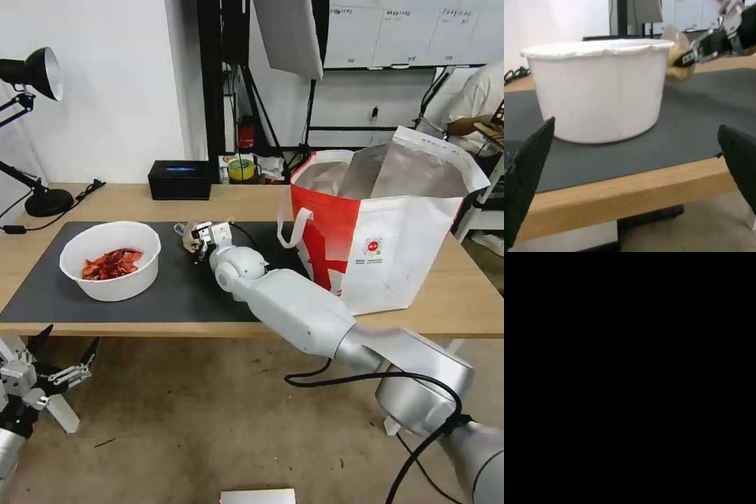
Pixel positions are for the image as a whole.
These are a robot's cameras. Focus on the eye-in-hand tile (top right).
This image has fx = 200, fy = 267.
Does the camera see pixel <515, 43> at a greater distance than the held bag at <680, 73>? yes
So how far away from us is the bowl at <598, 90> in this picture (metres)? Approximately 0.238 m.
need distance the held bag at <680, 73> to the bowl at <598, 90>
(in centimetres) Around 25.8 cm.
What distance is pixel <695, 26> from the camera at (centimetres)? It's roughly 293.7 cm from the lens.
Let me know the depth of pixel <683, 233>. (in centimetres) I'd estimate 115.9 cm.
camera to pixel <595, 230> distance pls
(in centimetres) 101.8 cm from the camera.
